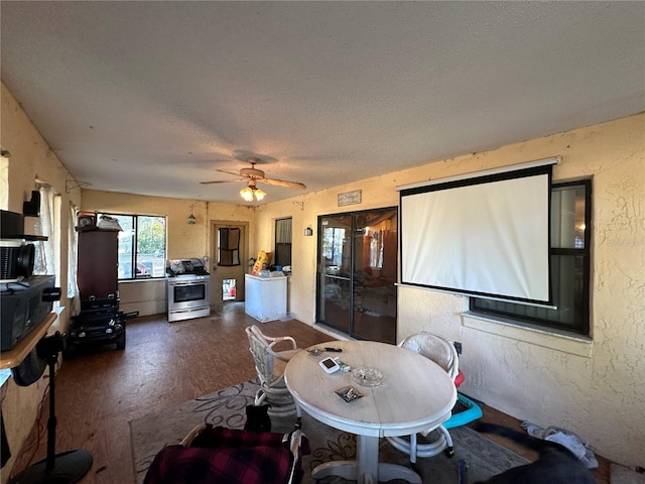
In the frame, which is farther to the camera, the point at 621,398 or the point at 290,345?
the point at 290,345

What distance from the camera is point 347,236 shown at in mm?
4352

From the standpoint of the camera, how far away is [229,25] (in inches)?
45.3

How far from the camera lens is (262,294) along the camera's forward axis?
5281 millimetres

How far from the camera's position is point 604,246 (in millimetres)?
2014

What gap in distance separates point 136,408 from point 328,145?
3.08m

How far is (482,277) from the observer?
261cm

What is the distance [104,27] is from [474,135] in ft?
8.34

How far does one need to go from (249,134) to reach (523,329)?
2.97m

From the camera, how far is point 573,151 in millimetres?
2145

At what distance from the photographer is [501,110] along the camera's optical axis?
73.4 inches

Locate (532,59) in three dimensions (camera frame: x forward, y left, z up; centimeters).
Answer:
(135, -107, 93)

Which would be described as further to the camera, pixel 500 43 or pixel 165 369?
pixel 165 369

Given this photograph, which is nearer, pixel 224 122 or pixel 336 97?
pixel 336 97

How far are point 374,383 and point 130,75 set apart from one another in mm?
2325

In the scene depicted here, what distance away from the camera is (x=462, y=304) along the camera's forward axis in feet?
9.19

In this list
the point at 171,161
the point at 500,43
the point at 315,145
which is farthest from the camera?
the point at 171,161

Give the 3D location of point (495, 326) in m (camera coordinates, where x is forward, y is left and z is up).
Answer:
(2.54, -1.65, -0.80)

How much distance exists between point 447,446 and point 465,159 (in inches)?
102

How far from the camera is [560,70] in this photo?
1.43 m

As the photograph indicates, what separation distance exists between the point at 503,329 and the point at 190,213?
6.09 metres

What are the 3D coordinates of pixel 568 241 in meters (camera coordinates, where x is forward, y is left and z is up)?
(2.27, -2.11, 0.00)

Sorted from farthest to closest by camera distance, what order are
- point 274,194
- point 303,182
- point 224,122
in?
point 274,194, point 303,182, point 224,122
